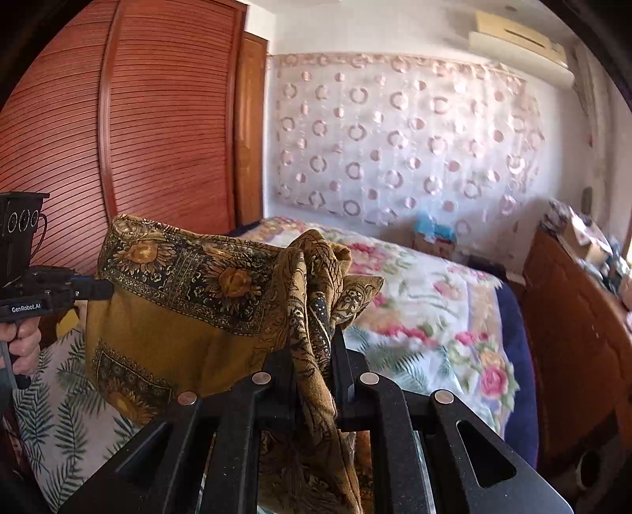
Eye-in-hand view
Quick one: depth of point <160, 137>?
About 700 mm.
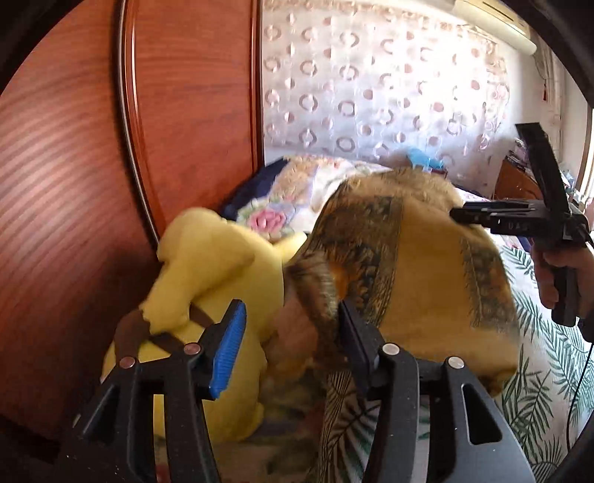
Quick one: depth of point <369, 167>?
About 1065 mm.
